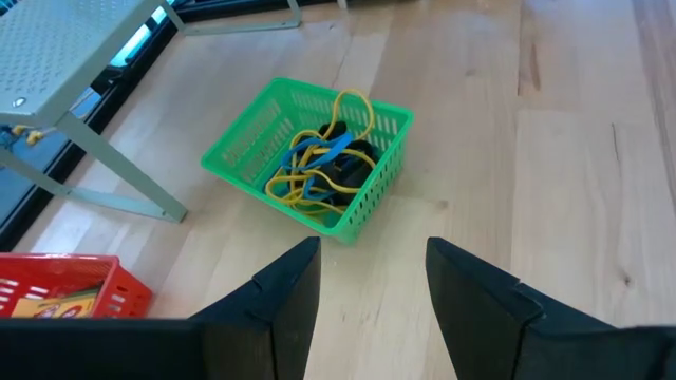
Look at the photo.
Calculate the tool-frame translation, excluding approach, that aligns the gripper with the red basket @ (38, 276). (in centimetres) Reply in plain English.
To line the gripper up with the red basket @ (38, 276) in its own frame, it should move 29.2 cm left and 12.5 cm down.
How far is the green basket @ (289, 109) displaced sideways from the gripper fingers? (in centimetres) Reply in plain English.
The left/right displacement of the green basket @ (289, 109) relative to the tool tip is 6.3 cm left.
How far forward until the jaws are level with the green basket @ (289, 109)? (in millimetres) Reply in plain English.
Along where the gripper points, the separation between its tips and the green basket @ (289, 109) is 258 mm.
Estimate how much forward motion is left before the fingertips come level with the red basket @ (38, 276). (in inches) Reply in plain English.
Only counting the approach direction, the red basket @ (38, 276) is forward of the fingertip plane by 6.8 in.
